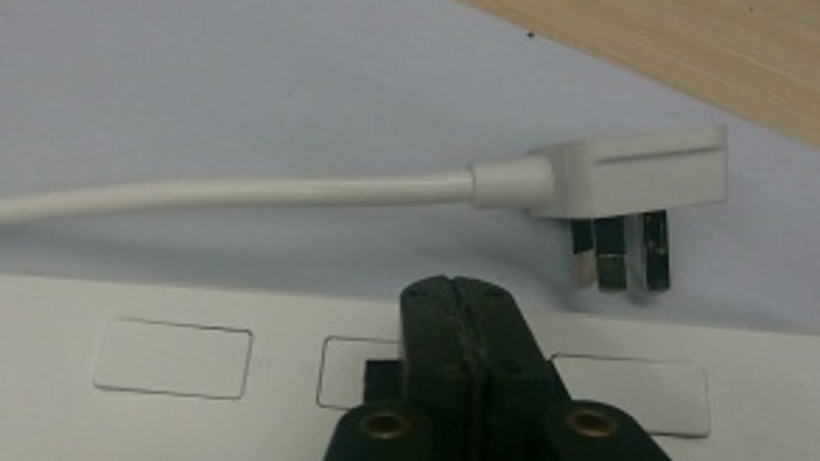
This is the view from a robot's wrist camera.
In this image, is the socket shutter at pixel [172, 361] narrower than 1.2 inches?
yes
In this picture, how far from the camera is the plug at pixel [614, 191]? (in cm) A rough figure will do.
12 centimetres
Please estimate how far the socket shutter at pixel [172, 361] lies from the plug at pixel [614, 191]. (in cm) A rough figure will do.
9 centimetres
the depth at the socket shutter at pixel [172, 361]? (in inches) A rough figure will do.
5 inches
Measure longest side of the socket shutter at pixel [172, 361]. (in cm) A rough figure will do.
3 centimetres
